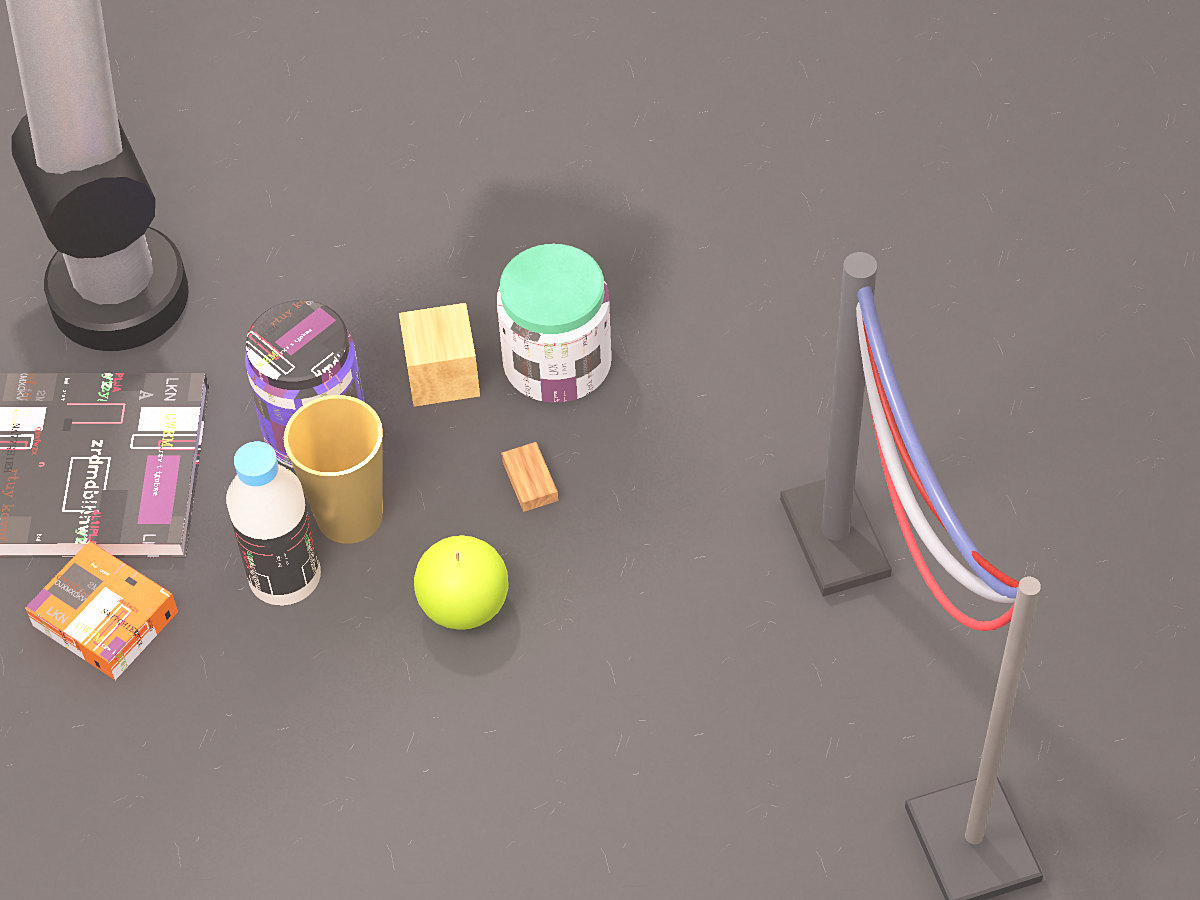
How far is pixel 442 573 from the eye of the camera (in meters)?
1.79

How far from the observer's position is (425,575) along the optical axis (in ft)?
5.90

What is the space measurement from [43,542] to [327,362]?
10.30 inches

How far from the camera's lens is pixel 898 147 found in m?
2.10

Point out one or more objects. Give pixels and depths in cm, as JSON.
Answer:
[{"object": "block", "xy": [529, 476], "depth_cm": 189.5}, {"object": "cup", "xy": [339, 447], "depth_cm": 186.8}]

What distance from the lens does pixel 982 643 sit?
1816 mm

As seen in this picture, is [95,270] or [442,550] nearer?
[442,550]

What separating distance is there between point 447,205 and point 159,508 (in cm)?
37.9

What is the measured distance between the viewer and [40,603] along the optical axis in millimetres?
1826

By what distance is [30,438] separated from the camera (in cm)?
192.2

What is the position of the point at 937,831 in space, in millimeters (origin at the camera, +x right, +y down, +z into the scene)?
(236, 267, 1714)

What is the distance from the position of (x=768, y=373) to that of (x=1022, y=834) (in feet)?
1.46

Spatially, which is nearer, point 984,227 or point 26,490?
point 26,490

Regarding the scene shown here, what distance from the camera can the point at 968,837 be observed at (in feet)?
5.59

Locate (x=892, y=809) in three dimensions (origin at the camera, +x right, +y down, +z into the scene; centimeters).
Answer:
(20.8, 25.6, 174.1)

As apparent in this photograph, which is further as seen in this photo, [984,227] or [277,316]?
[984,227]

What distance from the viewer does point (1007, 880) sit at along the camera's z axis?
66.60 inches

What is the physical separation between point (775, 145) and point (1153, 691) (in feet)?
1.95
